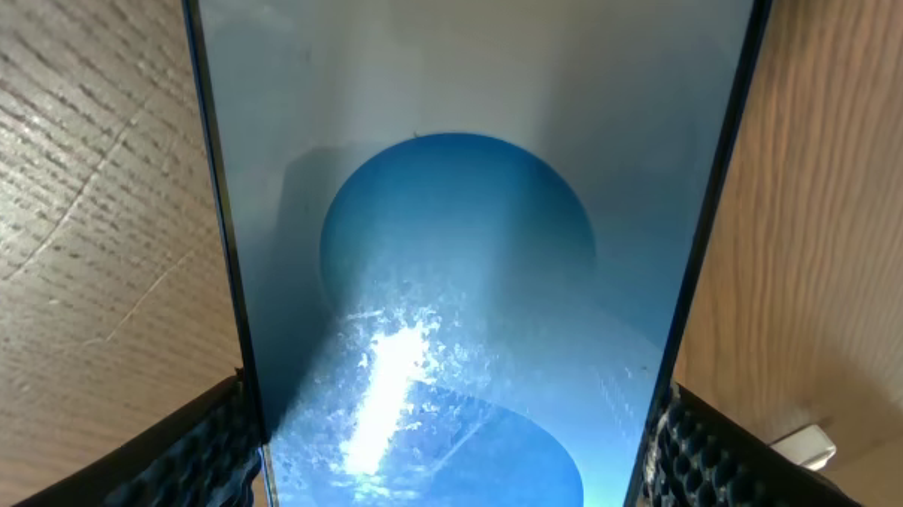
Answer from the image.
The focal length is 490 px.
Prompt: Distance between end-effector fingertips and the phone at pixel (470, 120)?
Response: 5.7 centimeters

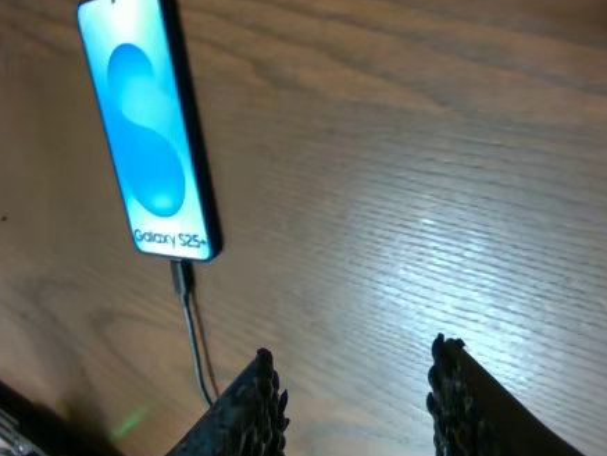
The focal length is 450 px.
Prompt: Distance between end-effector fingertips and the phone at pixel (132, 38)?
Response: 23.6 centimeters

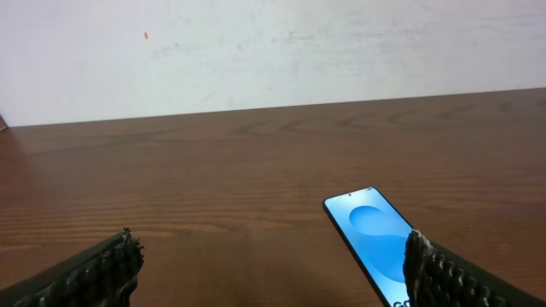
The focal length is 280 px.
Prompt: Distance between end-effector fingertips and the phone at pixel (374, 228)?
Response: 24.0 centimeters

